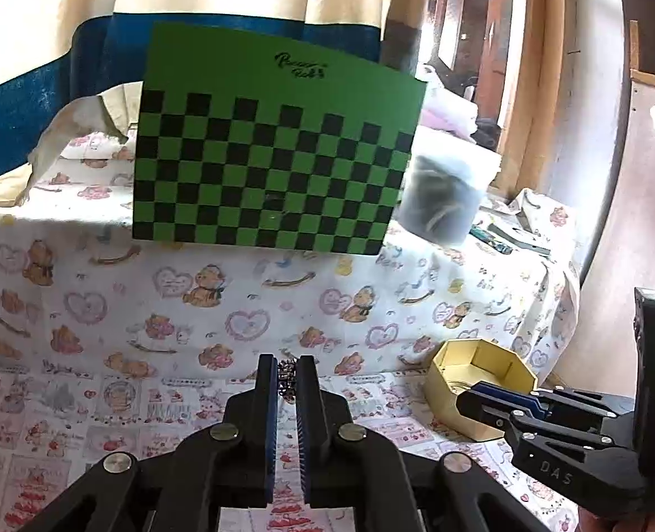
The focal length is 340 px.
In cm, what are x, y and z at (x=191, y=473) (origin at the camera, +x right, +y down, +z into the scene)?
(-2.7, 4.3, 5.7)

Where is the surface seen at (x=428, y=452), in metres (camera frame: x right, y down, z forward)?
(0.095, 0.163, 0.264)

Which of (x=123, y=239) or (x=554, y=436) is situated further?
(x=123, y=239)

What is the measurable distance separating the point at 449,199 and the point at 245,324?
0.721 ft

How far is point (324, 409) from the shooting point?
0.09 meters

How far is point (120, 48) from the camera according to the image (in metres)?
0.20

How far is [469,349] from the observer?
38.7cm

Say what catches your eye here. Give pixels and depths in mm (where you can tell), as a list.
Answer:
- green checkered box [277, 137]: 189 mm
- printed cloth [4, 461]

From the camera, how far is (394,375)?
35.5cm

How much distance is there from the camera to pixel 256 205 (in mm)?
206

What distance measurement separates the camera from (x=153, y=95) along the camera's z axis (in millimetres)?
152

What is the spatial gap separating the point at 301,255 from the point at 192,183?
0.10 m

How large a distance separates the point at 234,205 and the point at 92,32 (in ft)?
0.47

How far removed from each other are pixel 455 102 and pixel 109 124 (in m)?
0.48

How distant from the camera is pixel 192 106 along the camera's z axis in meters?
0.16

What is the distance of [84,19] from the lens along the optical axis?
12.0 centimetres

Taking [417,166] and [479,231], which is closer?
[417,166]

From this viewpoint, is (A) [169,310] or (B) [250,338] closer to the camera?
(A) [169,310]
